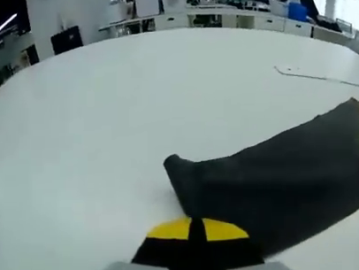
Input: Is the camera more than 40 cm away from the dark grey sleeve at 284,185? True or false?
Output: false
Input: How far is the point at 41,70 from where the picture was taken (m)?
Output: ~0.726 m
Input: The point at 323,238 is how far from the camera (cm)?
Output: ~11.2 cm
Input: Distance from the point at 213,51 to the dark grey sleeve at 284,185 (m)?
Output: ~0.439 m
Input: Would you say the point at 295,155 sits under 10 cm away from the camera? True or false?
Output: false
